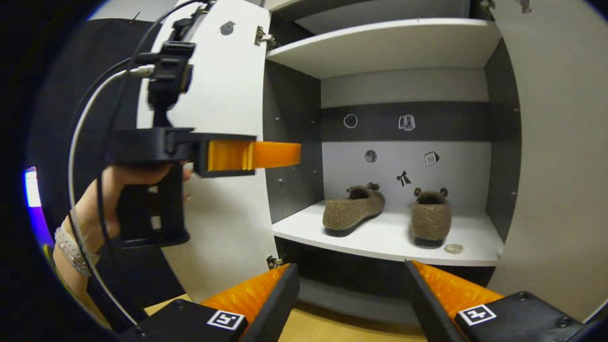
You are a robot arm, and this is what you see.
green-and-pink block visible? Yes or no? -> no
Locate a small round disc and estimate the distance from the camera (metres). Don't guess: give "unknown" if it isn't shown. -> (453, 247), 0.282 m
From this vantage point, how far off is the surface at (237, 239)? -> roughly 0.388 m
